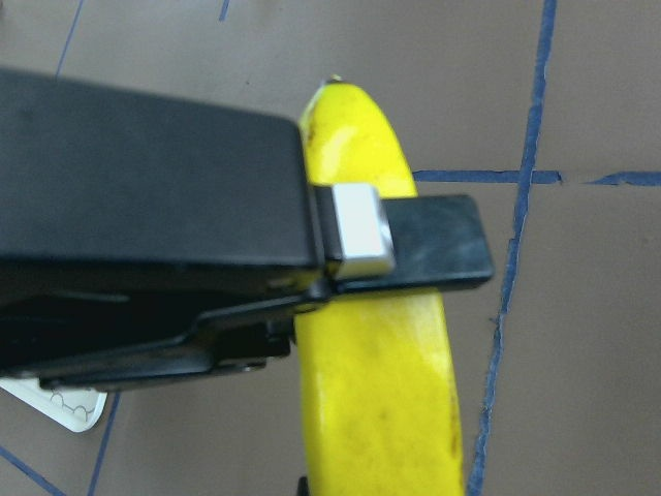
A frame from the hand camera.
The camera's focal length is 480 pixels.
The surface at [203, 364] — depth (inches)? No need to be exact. 5 inches
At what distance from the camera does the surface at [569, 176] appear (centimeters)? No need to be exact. 34 centimeters
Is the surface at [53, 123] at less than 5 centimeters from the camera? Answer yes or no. no
